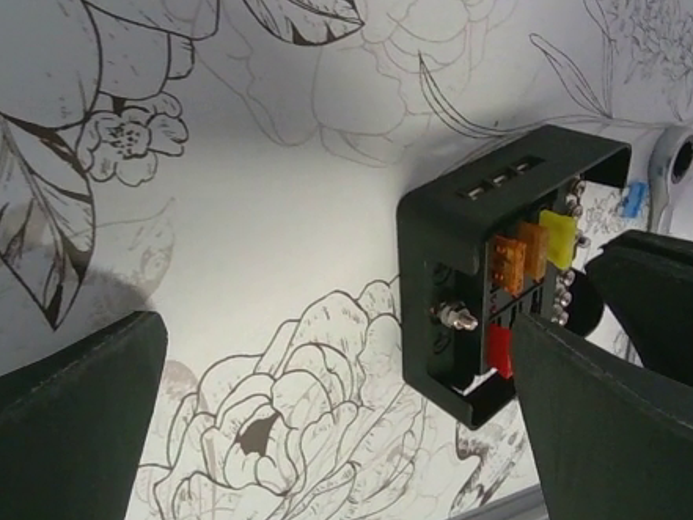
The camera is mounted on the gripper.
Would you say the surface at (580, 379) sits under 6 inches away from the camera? yep
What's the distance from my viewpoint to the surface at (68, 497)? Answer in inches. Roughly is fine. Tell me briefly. The depth at the surface at (68, 497) is 4 inches.
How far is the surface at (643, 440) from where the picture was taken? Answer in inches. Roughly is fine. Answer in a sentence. The z-distance from the camera to the surface at (643, 440) is 3 inches.
